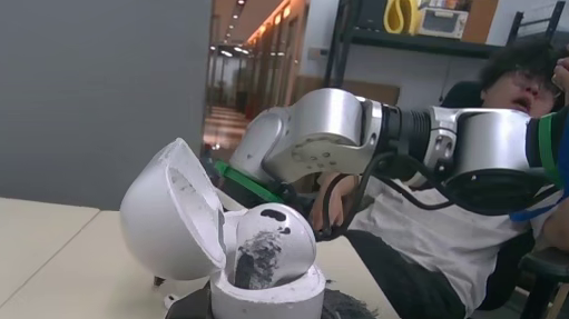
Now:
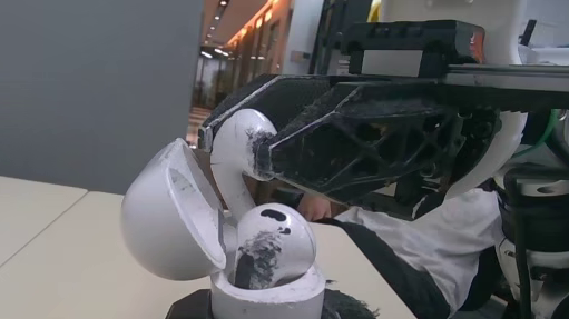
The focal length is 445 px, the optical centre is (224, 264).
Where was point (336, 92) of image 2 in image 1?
moved
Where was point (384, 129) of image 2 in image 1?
moved
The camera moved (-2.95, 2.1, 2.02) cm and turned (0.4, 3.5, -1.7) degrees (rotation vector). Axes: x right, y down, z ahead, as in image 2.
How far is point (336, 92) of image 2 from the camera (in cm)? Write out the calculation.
Same point in image 1: it moved, so can't triangulate
Depth by eye ≈ 10.3 cm
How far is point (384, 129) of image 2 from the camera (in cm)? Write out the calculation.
Same point in image 1: it moved, so can't triangulate
Depth by eye ≈ 11.1 cm
